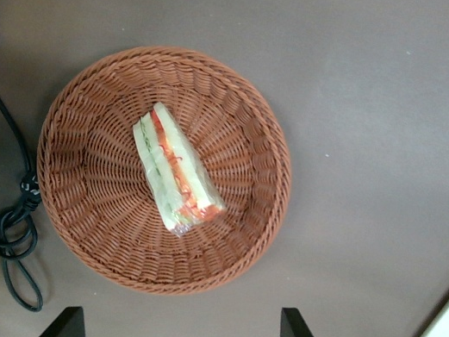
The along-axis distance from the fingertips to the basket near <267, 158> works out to 230 millimetres.
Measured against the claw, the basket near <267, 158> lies right.
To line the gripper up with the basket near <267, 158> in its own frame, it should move 79 millimetres right and 69 millimetres up.
